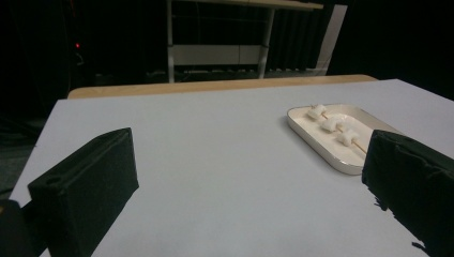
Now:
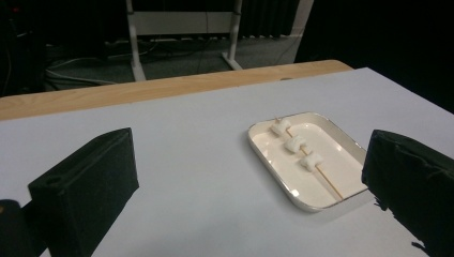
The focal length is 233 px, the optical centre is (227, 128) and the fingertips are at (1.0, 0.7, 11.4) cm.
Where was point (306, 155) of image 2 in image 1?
[343, 132]
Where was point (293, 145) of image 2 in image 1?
[330, 123]
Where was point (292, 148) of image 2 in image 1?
[329, 126]
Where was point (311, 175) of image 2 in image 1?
[348, 149]
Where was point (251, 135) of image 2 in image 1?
[290, 116]
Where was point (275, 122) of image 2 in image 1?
[311, 108]
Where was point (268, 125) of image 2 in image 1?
[304, 111]
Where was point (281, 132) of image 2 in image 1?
[317, 115]
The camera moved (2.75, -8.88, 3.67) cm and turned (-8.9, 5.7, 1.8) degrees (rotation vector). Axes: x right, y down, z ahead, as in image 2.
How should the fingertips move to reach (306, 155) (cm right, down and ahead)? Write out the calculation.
Same point in image 1: (343, 132)
Lens distortion: small
Corrected for the turn = (343, 132) rotated by (8.9, -5.7, -1.8) degrees = (316, 93)
Disparity in y = 93 - 155 = -62 px
Pixels from centre = 93 - 128 = -35 px
Depth = (focal length * move down - pixels from centre * move ahead) / disparity = (233 * (-8.88) - (-35) * 3.67) / (-62) = (-2069.04 - (-128.45)) / (-62) = -1940.59 / (-62) = 31.3 cm
Right of the camera = (x - centre x) * depth / focal length = (306 - 227) * 31.3 / 233 = 10.6 cm
Down from the camera = (y - centre y) * depth / focal length = (155 - 128) * 31.3 / 233 = 3.6 cm
From the fingertips = (right, down, depth) - fingertips = (10.6, 3.6, 31.3) - (1.0, 0.7, 11.4) = (9.6, 2.9, 19.9) cm
Between the fingers? no
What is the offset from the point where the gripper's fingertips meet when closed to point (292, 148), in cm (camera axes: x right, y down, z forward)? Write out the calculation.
Same point in image 1: (329, 126)
Lens distortion: small
Corrected for the turn = (329, 126) rotated by (8.9, -5.7, -1.8) degrees = (303, 87)
Disparity in y = 87 - 148 = -61 px
Pixels from centre = 87 - 128 = -41 px
Depth = (focal length * move down - pixels from centre * move ahead) / disparity = (233 * (-8.88) - (-41) * 3.67) / (-61) = (-2069.04 - (-150.47)) / (-61) = -1918.57 / (-61) = 31.5 cm
Right of the camera: about 8.9 cm
Down from the camera: about 2.6 cm
From the fingertips = (right, down, depth) - fingertips = (8.9, 2.6, 31.5) - (1.0, 0.7, 11.4) = (7.9, 1.9, 20.1) cm
Between the fingers? no
